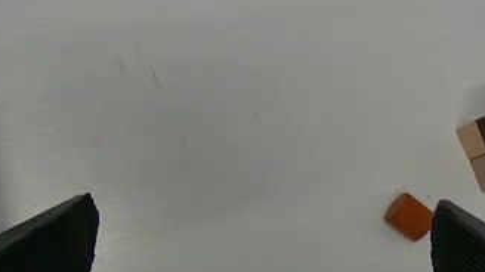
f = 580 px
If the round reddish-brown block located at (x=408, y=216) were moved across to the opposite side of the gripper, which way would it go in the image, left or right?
left
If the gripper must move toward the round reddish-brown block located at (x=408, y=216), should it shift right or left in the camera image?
right
